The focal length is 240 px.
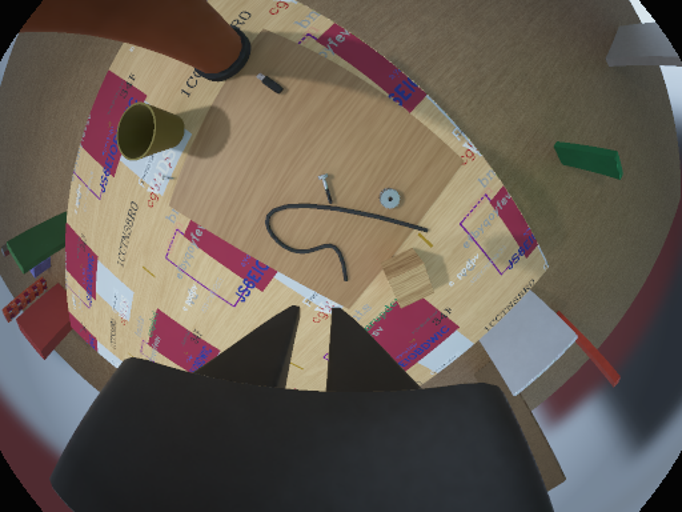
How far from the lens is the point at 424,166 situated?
338 mm

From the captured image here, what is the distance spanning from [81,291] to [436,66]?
5.280 feet

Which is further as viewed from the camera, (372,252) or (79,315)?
(79,315)

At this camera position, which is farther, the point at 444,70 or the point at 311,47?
the point at 444,70

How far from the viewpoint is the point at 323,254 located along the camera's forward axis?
0.392m

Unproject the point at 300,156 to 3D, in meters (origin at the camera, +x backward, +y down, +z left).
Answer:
(-0.327, -0.142, 0.058)

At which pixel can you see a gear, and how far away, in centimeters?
[390, 200], 34.9 centimeters

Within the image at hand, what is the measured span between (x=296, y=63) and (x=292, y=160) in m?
0.149

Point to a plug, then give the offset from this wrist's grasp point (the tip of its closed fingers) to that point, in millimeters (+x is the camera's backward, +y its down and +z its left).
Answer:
(271,83), offset (-168, -261, 86)

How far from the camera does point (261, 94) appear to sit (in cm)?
28.4

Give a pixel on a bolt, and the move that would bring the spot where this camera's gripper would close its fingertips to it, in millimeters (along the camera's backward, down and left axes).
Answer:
(325, 187), offset (-237, -121, 11)

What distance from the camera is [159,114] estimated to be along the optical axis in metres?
0.218

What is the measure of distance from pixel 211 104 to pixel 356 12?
1.024 m

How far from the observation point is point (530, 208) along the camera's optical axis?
1152mm

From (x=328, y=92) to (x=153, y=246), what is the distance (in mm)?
409

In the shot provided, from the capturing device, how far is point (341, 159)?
332mm

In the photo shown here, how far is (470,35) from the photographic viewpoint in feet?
2.456

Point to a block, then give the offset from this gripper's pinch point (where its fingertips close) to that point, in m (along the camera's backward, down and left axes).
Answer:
[408, 278], offset (-0.248, 0.009, -0.109)

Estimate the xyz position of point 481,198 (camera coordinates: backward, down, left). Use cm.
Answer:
(-36.4, -9.9, -24.1)

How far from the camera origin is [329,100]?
295 millimetres

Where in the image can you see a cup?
(143, 128)

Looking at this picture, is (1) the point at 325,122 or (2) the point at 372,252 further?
(2) the point at 372,252
